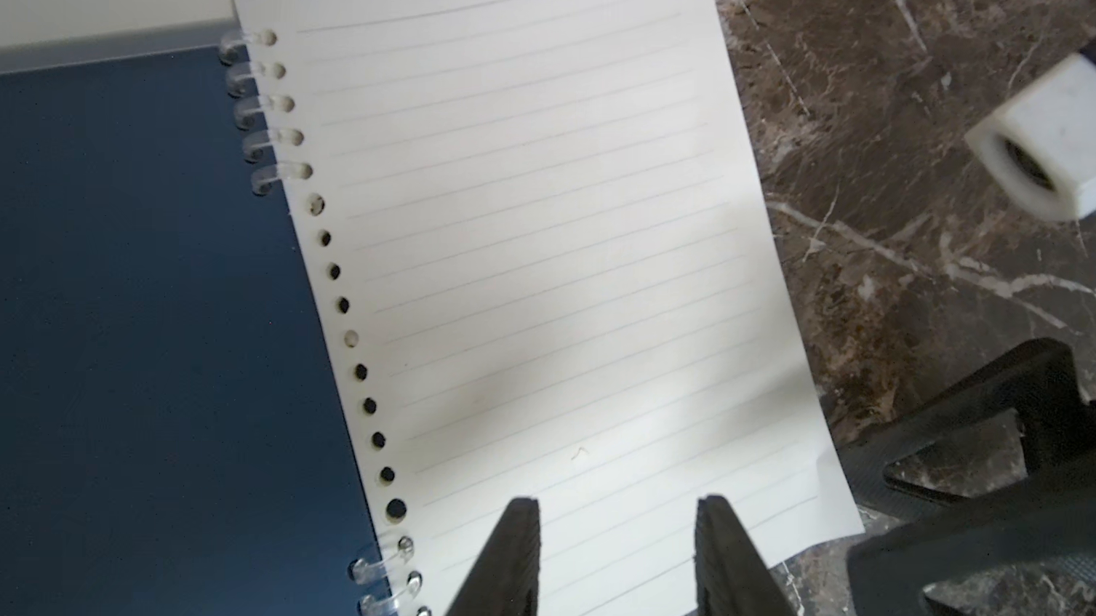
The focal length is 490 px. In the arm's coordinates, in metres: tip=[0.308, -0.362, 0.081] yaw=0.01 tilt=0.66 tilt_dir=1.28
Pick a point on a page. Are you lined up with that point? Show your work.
Page: pixel (531, 214)
Where the gripper would land if it went straight down: (571, 446)
Error right in the image ≈ -0.014 m
Error up in the image ≈ 0.070 m
Image right, in the arm's axes = (cos(yaw), sin(yaw)) = (cos(0.01), sin(0.01)) = (1.000, 0.010)
Image up, in the arm's axes = (-sin(yaw), cos(yaw)) = (-0.010, 1.000)
Move = error right × image right + error up × image up = -0.014 × (1.000, 0.010) + 0.070 × (-0.010, 1.000) = (-0.015, 0.070) m
Target = tip + move = (0.308, -0.362) + (-0.015, 0.070) = (0.293, -0.292) m
Distance to move = √((-0.015)² + 0.070²) = 0.072 m
Lined up (within 0.02 m)? 0.072 ≥ 0.02, so no
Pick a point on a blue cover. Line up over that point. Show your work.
Blue cover: pixel (148, 519)
Where the gripper would land if it went straight down: (571, 446)
Error right in the image ≈ -0.115 m
Error up in the image ≈ -0.013 m
Image right, in the arm's axes = (cos(yaw), sin(yaw)) = (cos(0.01), sin(0.01)) = (1.000, 0.010)
Image up, in the arm's axes = (-sin(yaw), cos(yaw)) = (-0.010, 1.000)
Move = error right × image right + error up × image up = -0.115 × (1.000, 0.010) + (-0.013) × (-0.010, 1.000) = (-0.115, -0.014) m
Target = tip + move = (0.308, -0.362) + (-0.115, -0.014) = (0.193, -0.376) m
Distance to move = √((-0.115)² + (-0.014)²) = 0.116 m
Lined up before the move (within 0.02 m)? 0.116 ≥ 0.02, so no
